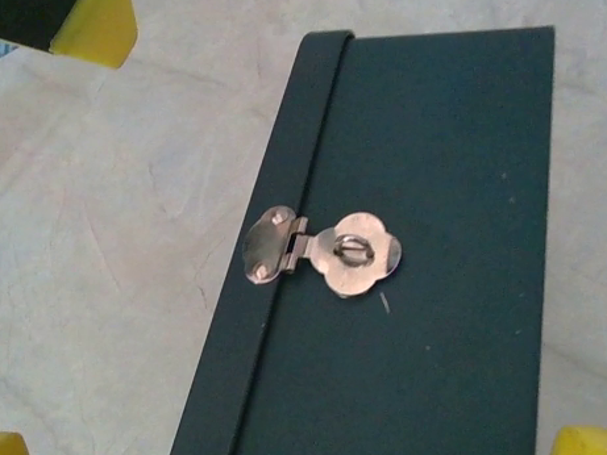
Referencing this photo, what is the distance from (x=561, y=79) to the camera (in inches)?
11.62

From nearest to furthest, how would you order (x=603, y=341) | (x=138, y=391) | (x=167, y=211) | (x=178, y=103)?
(x=603, y=341) → (x=138, y=391) → (x=167, y=211) → (x=178, y=103)

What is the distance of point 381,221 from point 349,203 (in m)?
0.011

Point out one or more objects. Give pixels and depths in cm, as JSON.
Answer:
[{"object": "upturned metal hasp", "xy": [324, 253], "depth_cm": 12.9}]

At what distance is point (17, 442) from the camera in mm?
86

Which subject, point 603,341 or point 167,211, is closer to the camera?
point 603,341

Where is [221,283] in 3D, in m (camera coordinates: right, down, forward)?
(-0.046, 0.032, 0.291)

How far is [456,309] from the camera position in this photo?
11.6cm

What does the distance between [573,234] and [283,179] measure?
168mm

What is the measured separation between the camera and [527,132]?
135 millimetres

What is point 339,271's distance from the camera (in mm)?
126

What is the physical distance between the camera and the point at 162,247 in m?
0.317

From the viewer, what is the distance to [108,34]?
0.160 m

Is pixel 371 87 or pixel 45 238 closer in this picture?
pixel 371 87

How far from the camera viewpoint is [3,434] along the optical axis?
0.084 m

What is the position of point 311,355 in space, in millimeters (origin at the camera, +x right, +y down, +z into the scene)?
(2, 30, 120)

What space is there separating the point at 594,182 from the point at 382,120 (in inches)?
6.36

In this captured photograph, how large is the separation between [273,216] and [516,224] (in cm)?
6.0
